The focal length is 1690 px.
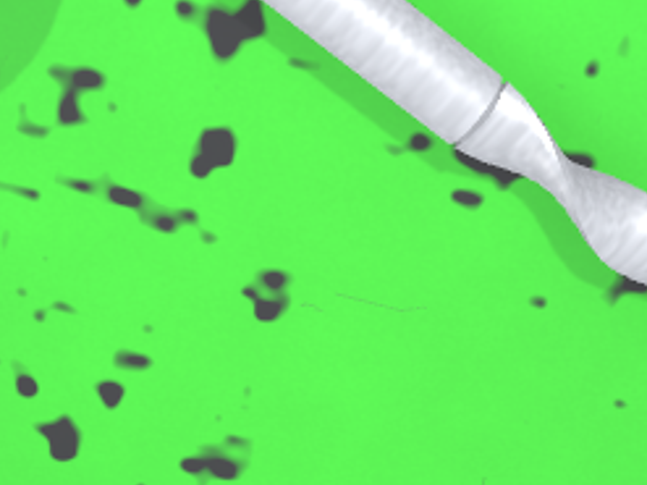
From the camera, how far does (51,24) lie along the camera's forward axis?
205 mm

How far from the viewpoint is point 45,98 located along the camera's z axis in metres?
0.21

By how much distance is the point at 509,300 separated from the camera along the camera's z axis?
214 millimetres

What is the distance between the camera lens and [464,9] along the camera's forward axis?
196 millimetres

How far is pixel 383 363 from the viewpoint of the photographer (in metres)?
0.22

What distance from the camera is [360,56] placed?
191 mm
